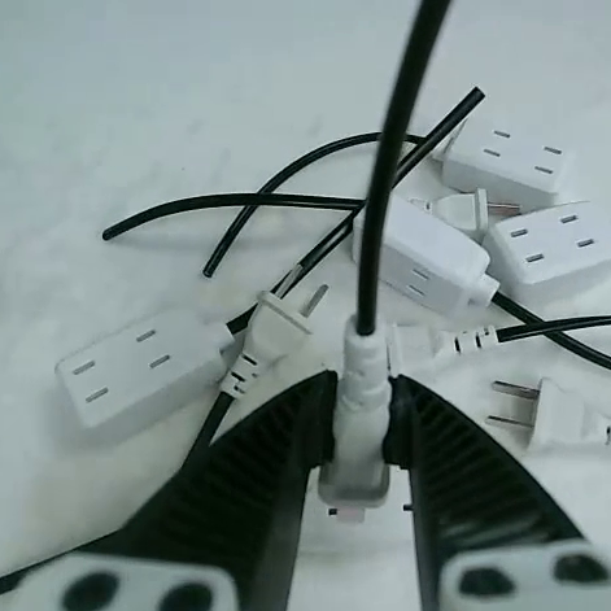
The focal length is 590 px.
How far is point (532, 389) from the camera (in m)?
0.205
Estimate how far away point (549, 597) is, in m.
0.071
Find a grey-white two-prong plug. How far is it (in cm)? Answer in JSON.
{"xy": [562, 420], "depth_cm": 19.4}
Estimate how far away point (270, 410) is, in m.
0.118
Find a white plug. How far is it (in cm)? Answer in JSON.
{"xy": [550, 253], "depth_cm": 21.1}
